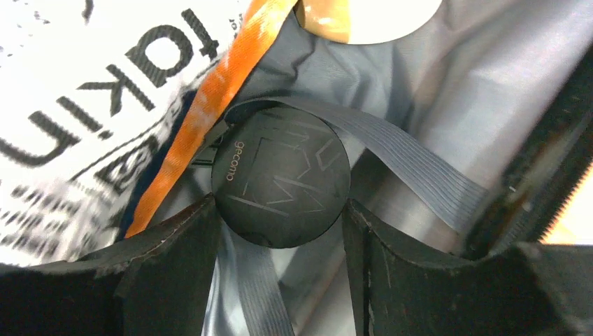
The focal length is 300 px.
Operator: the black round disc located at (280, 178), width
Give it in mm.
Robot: Best guess: 62 millimeters.
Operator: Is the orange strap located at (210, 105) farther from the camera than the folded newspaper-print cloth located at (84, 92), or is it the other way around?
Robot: I'd go with the orange strap.
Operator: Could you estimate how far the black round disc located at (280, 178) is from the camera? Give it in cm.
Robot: Its depth is about 13.2 centimeters.
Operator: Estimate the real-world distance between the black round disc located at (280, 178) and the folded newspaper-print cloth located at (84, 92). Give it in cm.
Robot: 8.0 centimeters or so.
